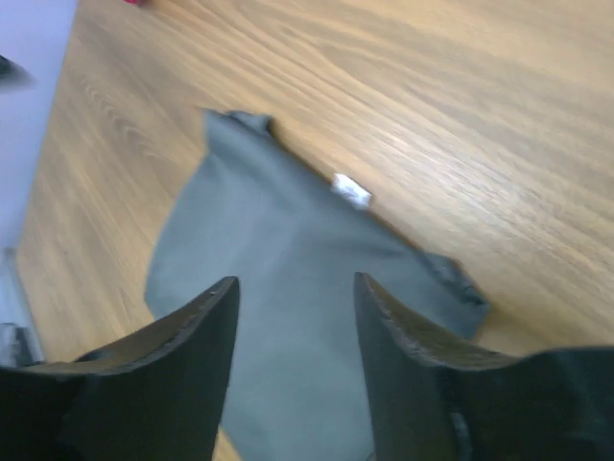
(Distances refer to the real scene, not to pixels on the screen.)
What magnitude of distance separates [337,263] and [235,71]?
19.3cm

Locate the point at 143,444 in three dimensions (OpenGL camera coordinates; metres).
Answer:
(-0.030, -0.038, -0.068)

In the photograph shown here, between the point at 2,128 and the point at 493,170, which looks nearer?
the point at 493,170

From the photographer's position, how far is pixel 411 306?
0.631 ft

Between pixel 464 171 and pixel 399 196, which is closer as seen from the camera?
pixel 464 171

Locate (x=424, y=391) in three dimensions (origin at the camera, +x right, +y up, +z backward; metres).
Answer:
(0.019, -0.026, -0.062)

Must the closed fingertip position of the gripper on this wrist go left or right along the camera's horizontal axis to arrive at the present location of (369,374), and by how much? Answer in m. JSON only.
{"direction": "right", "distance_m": 0.025}

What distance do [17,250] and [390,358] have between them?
0.780m

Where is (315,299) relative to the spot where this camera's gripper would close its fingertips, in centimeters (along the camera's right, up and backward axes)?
(0.9, -2.1, -8.4)

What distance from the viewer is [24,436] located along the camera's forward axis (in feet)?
0.144

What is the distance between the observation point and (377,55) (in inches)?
9.10

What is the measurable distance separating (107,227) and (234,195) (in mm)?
235

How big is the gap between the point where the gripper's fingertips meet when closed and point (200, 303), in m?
0.047

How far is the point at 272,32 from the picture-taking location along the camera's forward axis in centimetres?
28.7

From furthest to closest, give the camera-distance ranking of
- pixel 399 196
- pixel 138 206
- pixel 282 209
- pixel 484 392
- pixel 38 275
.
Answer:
pixel 38 275 → pixel 138 206 → pixel 282 209 → pixel 399 196 → pixel 484 392

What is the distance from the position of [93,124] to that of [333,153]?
1.256 feet

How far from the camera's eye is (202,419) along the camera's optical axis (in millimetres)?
100

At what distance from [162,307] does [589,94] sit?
33.5 cm

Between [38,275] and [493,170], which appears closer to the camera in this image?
[493,170]

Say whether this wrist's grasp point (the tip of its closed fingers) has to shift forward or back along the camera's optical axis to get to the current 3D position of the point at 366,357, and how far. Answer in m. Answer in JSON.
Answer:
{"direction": "back", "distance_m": 0.025}

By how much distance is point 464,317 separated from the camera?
184 mm

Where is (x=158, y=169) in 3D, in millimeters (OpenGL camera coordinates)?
(-151, 64, -380)

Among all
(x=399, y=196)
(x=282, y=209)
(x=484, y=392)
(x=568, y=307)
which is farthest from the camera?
(x=282, y=209)

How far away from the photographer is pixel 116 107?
1.453 ft

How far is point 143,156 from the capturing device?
15.73 inches

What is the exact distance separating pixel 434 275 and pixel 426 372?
135mm

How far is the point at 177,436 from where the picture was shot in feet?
0.269
